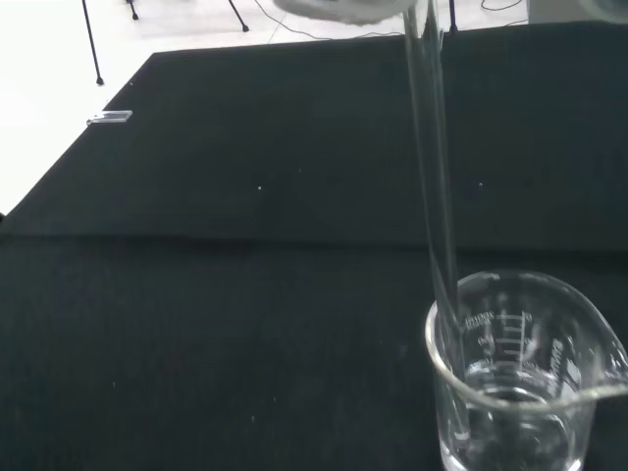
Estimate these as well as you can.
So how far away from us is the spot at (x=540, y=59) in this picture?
Approx. 575 mm.

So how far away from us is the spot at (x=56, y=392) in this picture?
Approx. 372 mm.

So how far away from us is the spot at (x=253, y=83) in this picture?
Approx. 638 mm.

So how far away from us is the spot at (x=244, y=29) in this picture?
Approx. 2568 mm.

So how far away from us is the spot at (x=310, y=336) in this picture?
Approx. 371 mm.

